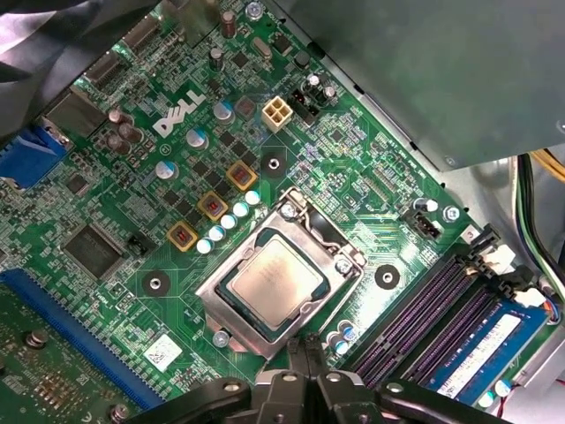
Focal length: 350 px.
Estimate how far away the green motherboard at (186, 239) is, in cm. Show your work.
Physical size ≈ 16.0 cm
Edges: (92, 333), (343, 85)
Apparent size = √((343 − 92)² + (333 − 85)²) = 353 px
Distance from the camera = focal length × physical size / apparent size = 350 × 16.0 / 353 = 15.9 cm
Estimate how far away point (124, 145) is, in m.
0.15
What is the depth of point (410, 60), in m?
0.13
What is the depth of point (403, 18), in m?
0.12
